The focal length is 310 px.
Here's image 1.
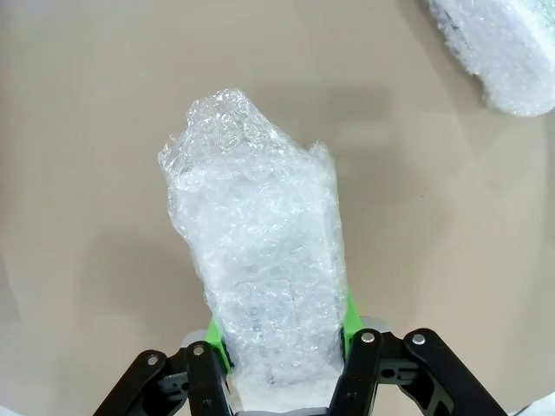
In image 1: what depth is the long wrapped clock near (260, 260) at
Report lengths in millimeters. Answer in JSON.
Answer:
{"estimate_mm": 105}
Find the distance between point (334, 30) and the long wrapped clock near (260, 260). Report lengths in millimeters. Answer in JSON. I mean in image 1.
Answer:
{"estimate_mm": 141}
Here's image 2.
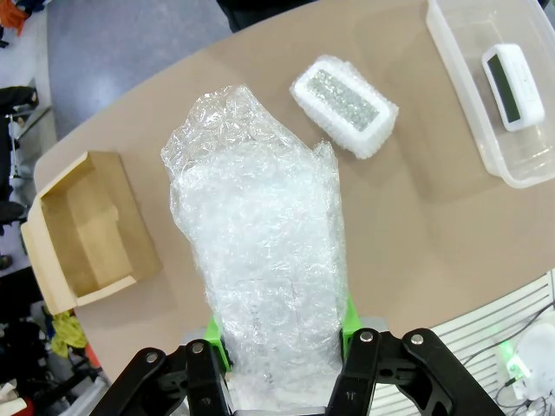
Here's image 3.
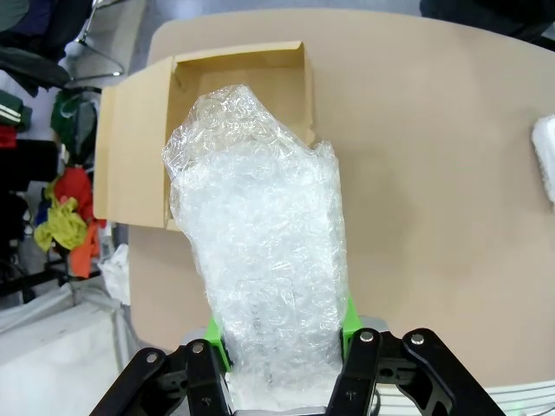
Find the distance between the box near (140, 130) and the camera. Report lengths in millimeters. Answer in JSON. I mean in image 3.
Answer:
{"estimate_mm": 415}
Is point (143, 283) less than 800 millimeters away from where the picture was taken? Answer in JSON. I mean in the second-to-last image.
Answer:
{"estimate": true}
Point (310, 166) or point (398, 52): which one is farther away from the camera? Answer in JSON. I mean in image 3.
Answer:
{"estimate": "point (398, 52)"}
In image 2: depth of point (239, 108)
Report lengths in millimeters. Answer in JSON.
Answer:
{"estimate_mm": 99}
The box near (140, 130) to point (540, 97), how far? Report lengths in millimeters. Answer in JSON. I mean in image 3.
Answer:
{"estimate_mm": 629}
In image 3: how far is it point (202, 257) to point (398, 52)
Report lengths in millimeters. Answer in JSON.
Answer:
{"estimate_mm": 443}
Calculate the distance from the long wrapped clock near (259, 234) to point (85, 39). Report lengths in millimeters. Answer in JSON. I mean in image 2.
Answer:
{"estimate_mm": 2230}
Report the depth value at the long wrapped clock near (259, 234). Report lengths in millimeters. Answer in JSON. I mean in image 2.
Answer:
{"estimate_mm": 102}
